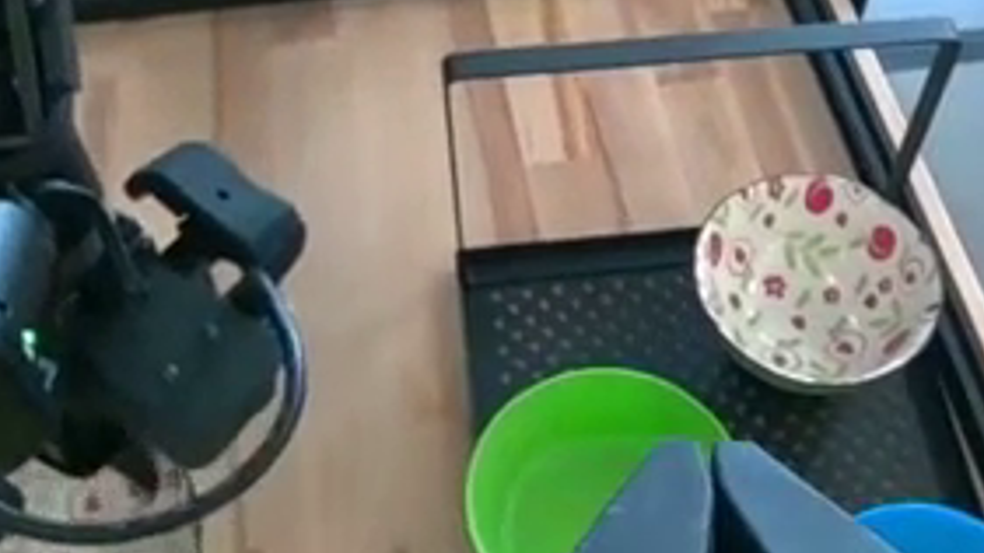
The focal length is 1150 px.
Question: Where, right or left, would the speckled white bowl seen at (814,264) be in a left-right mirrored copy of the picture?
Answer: left

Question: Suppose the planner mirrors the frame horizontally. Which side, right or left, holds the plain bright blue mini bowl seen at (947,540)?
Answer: left

